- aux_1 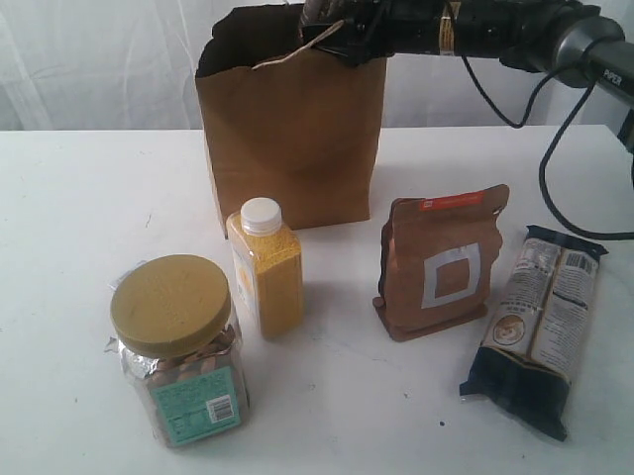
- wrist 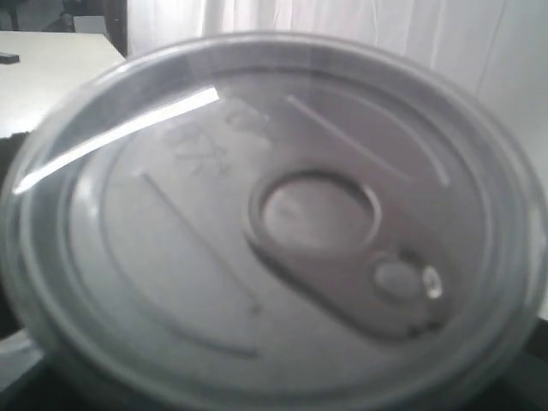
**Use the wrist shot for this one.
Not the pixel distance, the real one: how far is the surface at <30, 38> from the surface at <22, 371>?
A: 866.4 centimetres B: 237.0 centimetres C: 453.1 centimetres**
B

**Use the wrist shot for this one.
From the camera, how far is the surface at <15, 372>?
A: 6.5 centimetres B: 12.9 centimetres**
A

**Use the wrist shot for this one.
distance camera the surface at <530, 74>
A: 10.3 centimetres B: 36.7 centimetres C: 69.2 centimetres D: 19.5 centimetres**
B

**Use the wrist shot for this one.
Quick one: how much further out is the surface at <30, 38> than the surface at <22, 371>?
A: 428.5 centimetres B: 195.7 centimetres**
B

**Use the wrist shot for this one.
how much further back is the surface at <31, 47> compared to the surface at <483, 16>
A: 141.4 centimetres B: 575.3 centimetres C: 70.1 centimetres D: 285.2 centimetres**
A

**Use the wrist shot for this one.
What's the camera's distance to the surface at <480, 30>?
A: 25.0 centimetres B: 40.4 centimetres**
B

